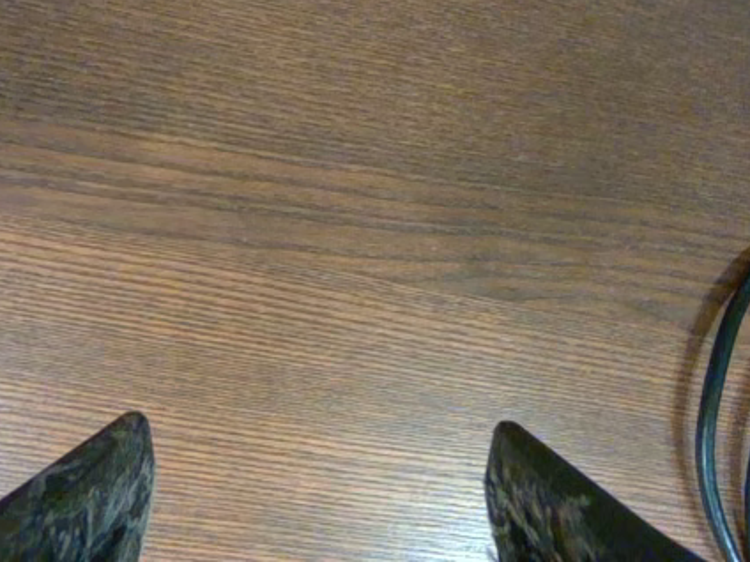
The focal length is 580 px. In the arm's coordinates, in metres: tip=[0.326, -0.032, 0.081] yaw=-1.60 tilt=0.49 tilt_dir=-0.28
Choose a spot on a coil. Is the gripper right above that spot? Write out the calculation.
Coil: pixel (715, 393)
Where the gripper would land: (291, 353)
Error right in the picture: about 0.152 m
Error up in the picture: about -0.017 m
Picture right, in the arm's axes = (cos(yaw), sin(yaw)) = (cos(-1.60), sin(-1.60)) = (-0.029, -1.000)
Picture up, in the arm's axes = (-sin(yaw), cos(yaw)) = (1.000, -0.029)
Move = error right * picture right + error up * picture up = 0.152 * (-0.029, -1.000) + (-0.017) * (1.000, -0.029) = (-0.021, -0.152) m
Goal = tip + move = (0.326, -0.032) + (-0.021, -0.152) = (0.305, -0.184) m
Distance to move = sqrt((-0.021)^2 + (-0.152)^2) = 0.153 m
Lined up (within 0.02 m)? 0.153 >= 0.02, so no
